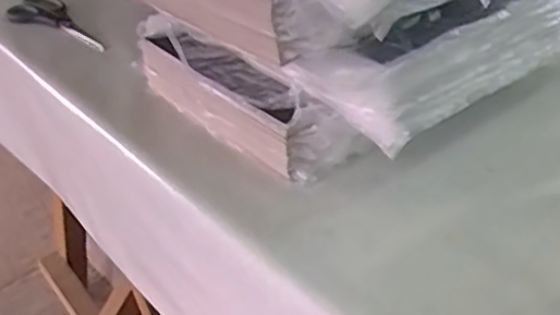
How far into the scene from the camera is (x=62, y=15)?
898mm

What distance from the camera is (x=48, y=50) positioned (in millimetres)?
861

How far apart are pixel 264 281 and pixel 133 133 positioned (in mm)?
256

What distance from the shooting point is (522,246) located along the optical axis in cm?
54.2

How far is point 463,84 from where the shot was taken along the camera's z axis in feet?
1.987

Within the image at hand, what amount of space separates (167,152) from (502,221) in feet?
1.086

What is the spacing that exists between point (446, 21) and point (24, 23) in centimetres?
54.3

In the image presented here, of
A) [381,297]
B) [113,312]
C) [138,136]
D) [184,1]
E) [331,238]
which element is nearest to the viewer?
[381,297]

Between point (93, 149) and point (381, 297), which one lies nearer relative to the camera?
point (381, 297)

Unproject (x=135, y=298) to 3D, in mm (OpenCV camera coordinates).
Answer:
(-249, 243, 1207)

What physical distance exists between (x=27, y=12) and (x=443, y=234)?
587 millimetres

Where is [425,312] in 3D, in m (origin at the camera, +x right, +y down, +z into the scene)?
(0.106, 0.113, 0.502)

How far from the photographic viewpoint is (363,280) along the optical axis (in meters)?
0.527

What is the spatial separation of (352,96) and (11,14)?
1.693 feet

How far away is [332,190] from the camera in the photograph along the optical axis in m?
0.616

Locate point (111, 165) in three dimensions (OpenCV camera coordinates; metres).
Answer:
(-0.185, 0.008, 0.765)

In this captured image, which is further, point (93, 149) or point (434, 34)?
point (93, 149)

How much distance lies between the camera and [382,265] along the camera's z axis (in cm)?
53.7

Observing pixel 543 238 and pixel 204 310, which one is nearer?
pixel 543 238

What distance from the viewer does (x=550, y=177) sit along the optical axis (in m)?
0.601

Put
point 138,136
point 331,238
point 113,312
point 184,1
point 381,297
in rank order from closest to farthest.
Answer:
point 381,297 < point 331,238 < point 184,1 < point 138,136 < point 113,312

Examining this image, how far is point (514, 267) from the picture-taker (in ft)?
1.731

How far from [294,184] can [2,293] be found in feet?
3.886
